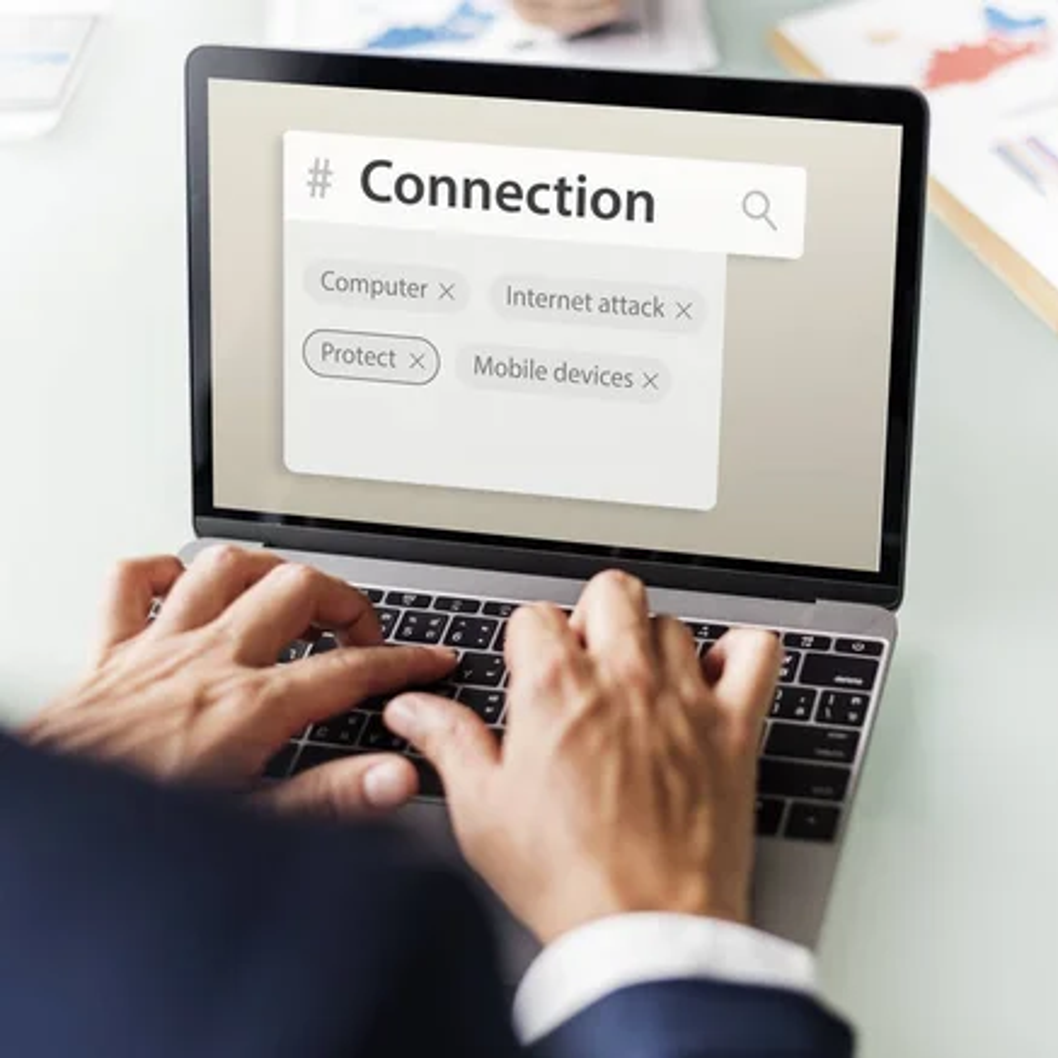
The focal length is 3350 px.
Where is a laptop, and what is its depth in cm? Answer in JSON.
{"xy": [570, 376], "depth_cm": 126.2}
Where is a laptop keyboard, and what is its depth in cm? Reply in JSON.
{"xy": [480, 686], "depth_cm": 122.4}
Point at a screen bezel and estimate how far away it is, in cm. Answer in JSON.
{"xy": [616, 98], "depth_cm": 124.7}
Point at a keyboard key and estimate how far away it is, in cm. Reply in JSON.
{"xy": [812, 744], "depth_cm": 120.0}
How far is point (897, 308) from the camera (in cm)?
123.5
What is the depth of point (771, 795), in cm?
117.5
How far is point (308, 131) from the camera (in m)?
1.269
